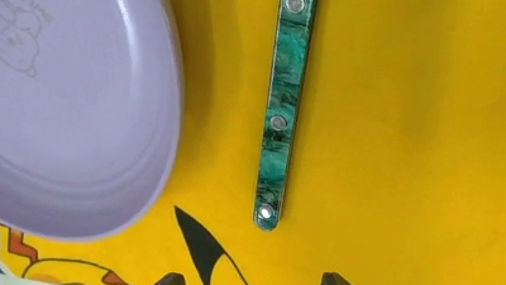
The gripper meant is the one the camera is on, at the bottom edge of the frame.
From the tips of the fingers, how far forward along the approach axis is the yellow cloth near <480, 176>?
Approximately 4.8cm
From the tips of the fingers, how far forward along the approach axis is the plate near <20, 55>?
Approximately 12.4cm
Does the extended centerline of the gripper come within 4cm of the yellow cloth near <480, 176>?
No
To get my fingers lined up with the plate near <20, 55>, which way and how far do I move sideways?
11.0cm left
